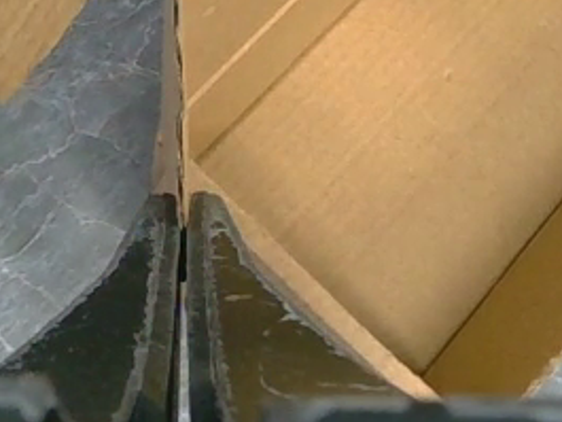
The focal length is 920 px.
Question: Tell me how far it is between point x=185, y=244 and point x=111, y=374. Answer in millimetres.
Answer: ~42 millimetres

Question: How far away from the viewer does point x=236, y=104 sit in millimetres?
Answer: ~244 millimetres

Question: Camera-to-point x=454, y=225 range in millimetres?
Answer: ~273 millimetres

